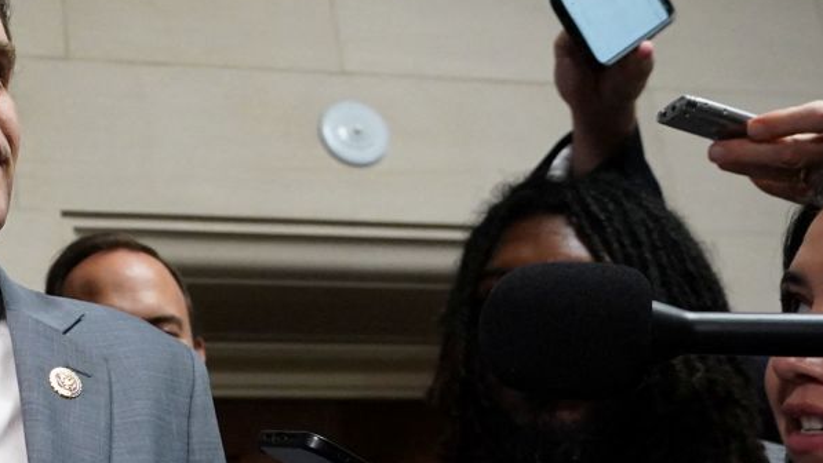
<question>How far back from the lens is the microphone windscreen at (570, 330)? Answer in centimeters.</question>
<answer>About 122.5 cm</answer>
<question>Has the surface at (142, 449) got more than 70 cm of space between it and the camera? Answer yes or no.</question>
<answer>Yes</answer>
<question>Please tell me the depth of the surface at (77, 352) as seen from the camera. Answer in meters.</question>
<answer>About 1.575 m</answer>
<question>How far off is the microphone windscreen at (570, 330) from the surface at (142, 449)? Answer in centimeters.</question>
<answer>About 39.2 cm</answer>
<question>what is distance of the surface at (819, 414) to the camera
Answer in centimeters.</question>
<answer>About 137.1 cm</answer>
